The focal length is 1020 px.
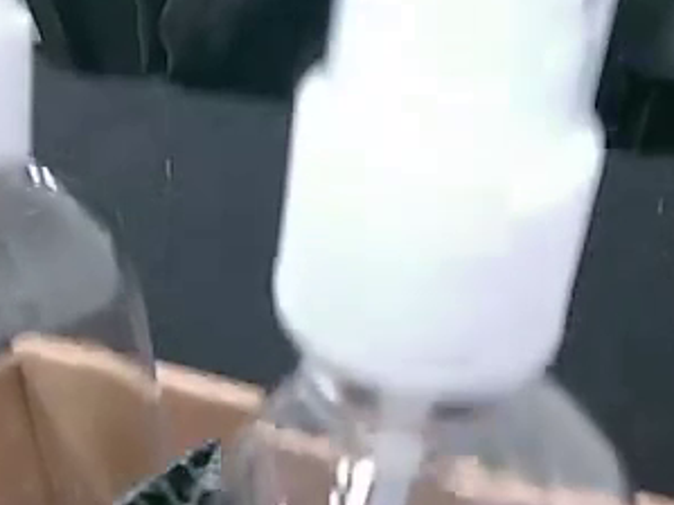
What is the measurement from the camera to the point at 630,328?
0.804 feet

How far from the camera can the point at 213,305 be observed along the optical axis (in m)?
0.263

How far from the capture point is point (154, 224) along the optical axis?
0.300 meters

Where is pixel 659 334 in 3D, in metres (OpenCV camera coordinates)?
(0.077, 0.020, 0.243)

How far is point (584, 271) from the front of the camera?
26.5cm

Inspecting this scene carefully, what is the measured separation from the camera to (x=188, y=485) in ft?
0.365

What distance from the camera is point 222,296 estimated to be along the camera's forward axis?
0.266 metres

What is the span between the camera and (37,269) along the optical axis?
0.440ft

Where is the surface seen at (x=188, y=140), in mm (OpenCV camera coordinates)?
(-51, -38, 350)

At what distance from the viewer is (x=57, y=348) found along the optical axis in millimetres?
139

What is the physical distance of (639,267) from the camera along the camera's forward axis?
0.266 meters
